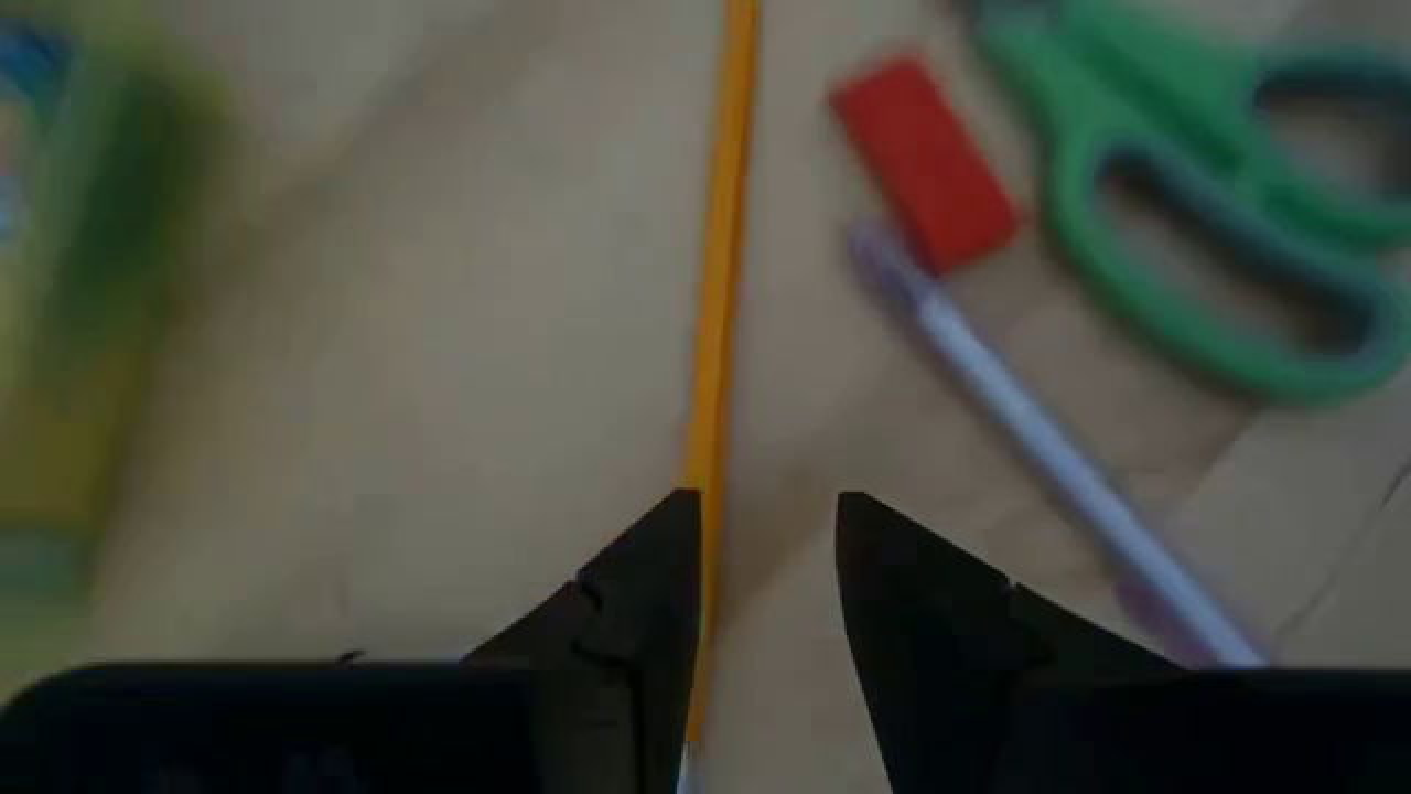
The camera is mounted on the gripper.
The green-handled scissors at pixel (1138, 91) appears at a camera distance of 5.7in.
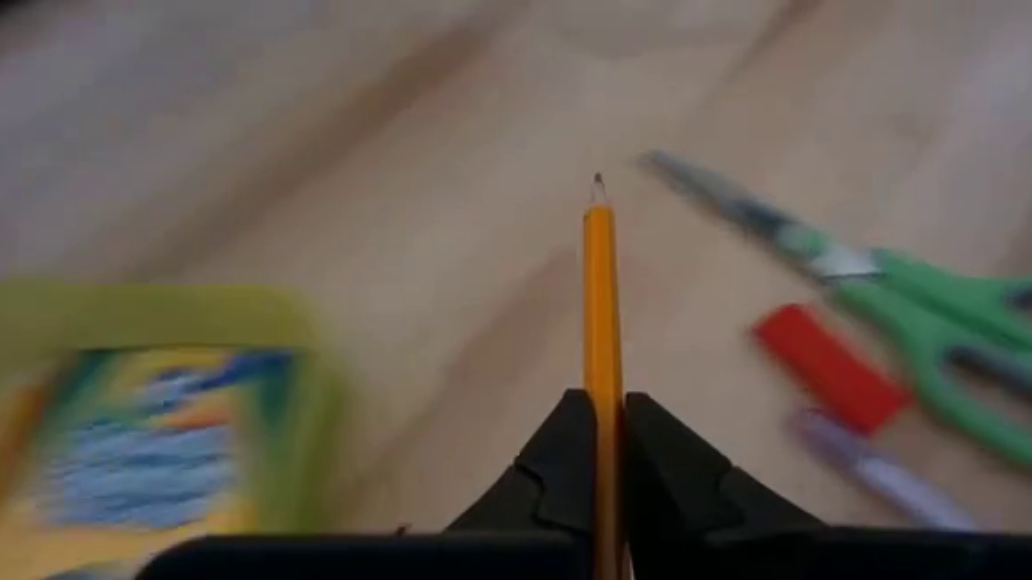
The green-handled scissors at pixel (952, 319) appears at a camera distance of 7.6in.
